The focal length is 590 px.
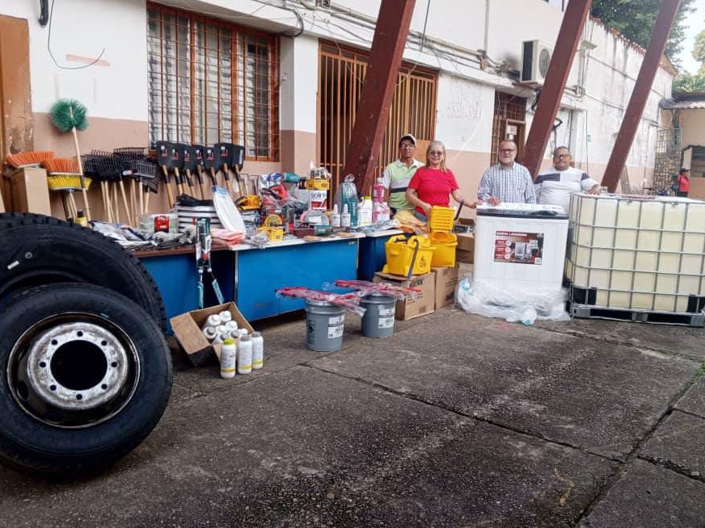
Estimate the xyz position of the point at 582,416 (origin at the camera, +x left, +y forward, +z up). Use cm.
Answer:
(-144, 368, -95)

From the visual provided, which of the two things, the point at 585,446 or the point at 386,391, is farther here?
the point at 386,391

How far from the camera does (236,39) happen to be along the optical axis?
7.10 meters

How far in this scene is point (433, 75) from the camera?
10.4 metres

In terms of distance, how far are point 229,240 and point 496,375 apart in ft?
7.81

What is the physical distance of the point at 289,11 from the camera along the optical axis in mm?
7254

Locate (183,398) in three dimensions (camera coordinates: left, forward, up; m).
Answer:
(1.08, 3.77, -0.86)

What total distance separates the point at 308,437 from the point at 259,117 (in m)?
5.28

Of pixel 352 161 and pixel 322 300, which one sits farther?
pixel 352 161

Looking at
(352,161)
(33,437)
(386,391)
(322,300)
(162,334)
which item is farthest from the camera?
(352,161)

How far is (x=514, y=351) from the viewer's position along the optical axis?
4.98m

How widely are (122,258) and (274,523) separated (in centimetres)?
198

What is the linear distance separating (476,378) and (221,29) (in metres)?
5.11

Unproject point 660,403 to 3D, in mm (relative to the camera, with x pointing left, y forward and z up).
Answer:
(-2066, 3932, -934)

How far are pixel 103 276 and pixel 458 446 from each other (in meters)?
2.32

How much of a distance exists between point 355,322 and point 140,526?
11.6 feet

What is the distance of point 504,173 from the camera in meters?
6.95

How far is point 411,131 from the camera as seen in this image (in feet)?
33.3

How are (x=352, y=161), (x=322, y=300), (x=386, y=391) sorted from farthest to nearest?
(x=352, y=161) > (x=322, y=300) > (x=386, y=391)

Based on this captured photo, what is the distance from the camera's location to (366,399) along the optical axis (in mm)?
3822

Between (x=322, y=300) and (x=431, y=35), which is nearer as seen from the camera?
(x=322, y=300)

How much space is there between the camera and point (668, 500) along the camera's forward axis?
108 inches

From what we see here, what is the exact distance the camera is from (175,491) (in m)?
2.69
